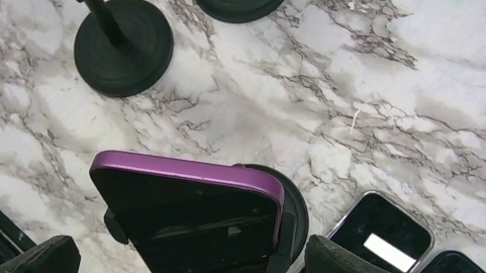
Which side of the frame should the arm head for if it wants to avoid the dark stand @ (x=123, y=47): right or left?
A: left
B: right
B: right
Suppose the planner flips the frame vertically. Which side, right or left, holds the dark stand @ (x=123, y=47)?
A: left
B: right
A: left
